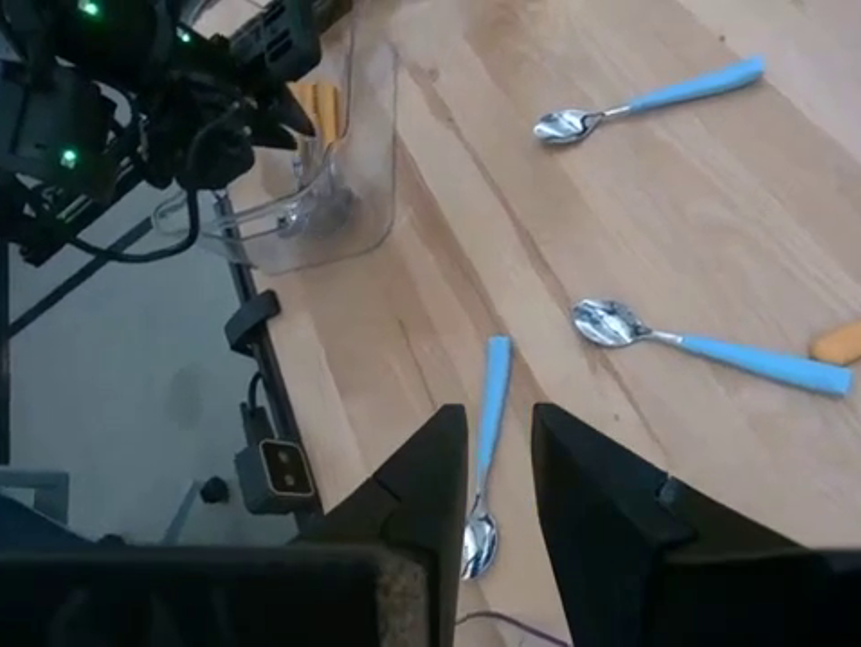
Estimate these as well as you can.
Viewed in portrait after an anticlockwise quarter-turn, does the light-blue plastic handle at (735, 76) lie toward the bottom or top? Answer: Top
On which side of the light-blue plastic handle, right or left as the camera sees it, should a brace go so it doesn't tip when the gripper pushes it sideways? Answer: Right
